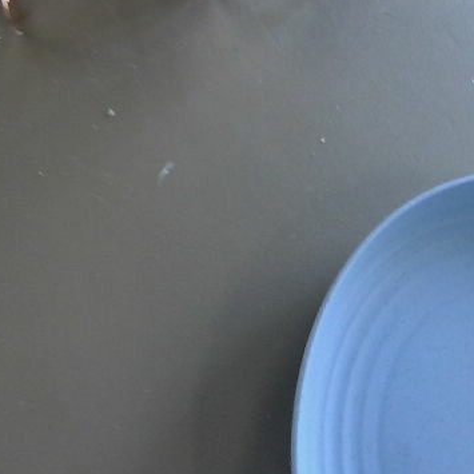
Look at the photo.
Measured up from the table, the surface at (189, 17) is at 0 mm.
